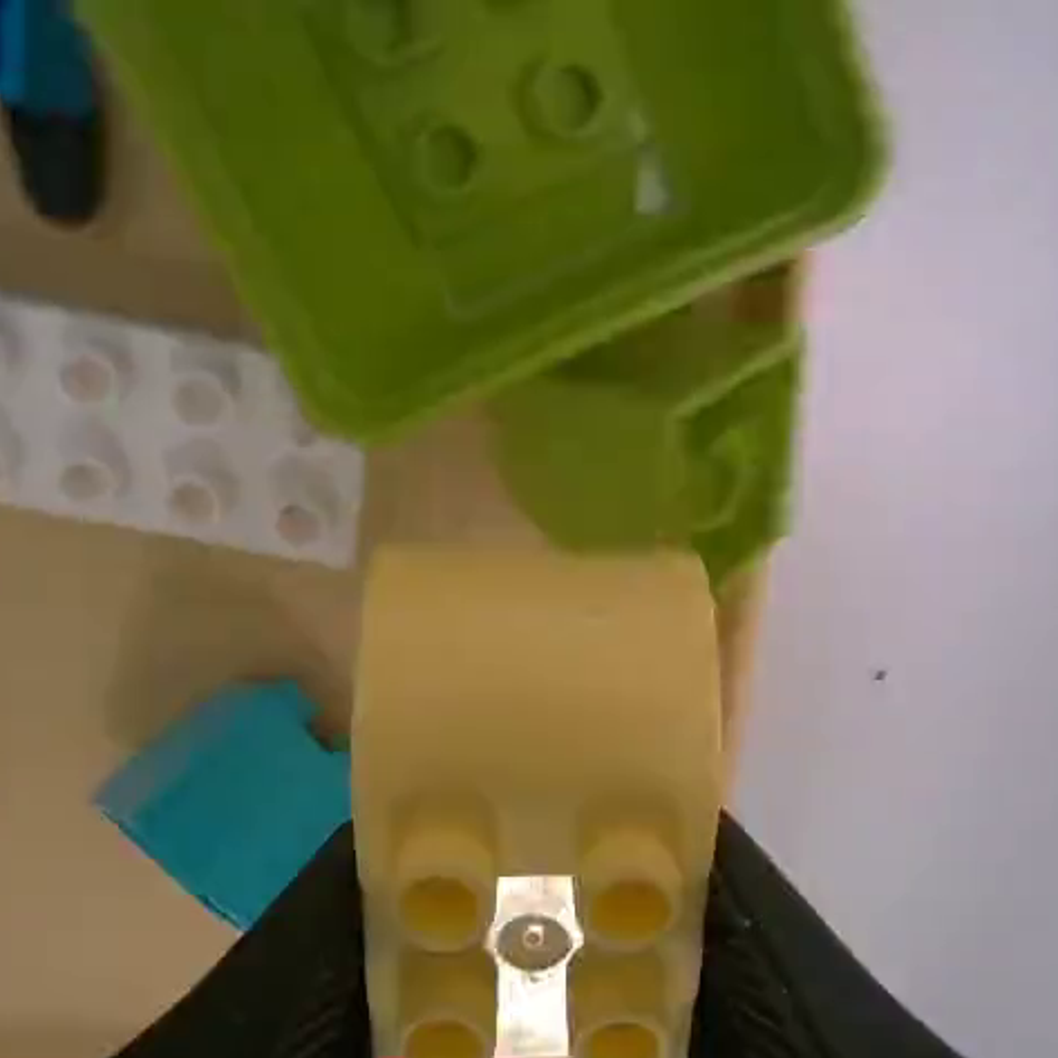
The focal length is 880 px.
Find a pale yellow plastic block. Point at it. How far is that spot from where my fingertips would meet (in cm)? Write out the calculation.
Where the fingertips would meet: pixel (535, 862), depth ≈ 9.5 cm
Pale yellow plastic block: pixel (540, 766), depth ≈ 7.3 cm
Forward = object depth - fingertip depth = 7.3 - 9.5 = -2.2 cm
Right of the fingertips ≈ 0.0 cm
Down from the fingertips ≈ -1.6 cm
Total distance = √(forward² + right² + down²) = √((-2.2)² + 0.0² + (-1.6)²) = 2.7 cm
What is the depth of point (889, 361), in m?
0.141
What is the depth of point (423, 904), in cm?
7.2
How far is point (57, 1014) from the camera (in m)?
0.193
